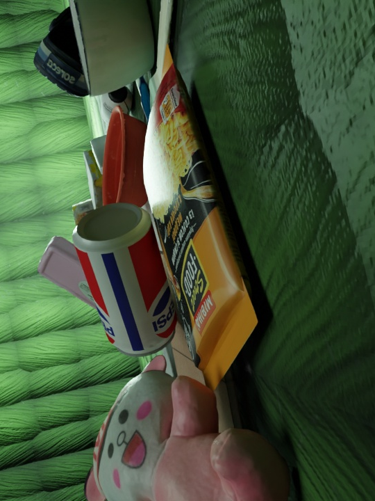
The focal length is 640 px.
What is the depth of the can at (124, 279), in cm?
57.8
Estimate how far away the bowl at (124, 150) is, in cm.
72.4
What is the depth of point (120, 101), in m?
0.836
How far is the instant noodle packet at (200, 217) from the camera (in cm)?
48.1
